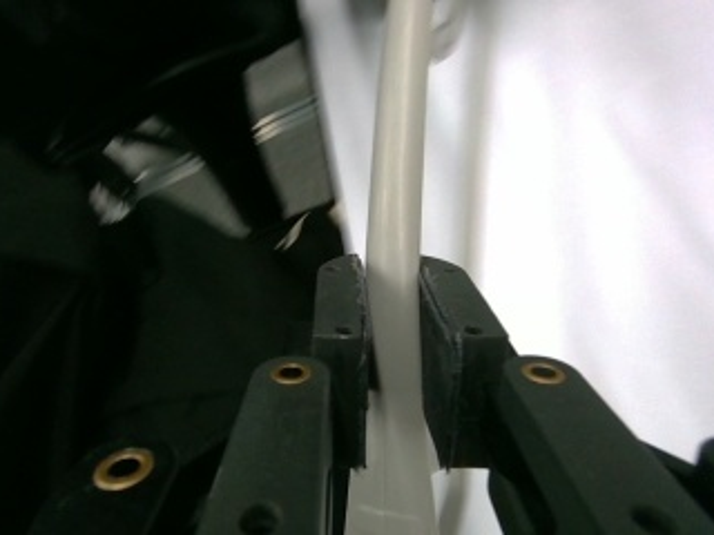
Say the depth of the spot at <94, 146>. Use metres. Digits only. 0.464
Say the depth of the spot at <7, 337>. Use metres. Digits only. 0.233
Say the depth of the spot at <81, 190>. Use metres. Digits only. 0.302
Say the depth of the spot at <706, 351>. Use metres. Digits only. 0.184
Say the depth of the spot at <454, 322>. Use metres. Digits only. 0.077
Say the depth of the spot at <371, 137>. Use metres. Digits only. 0.313
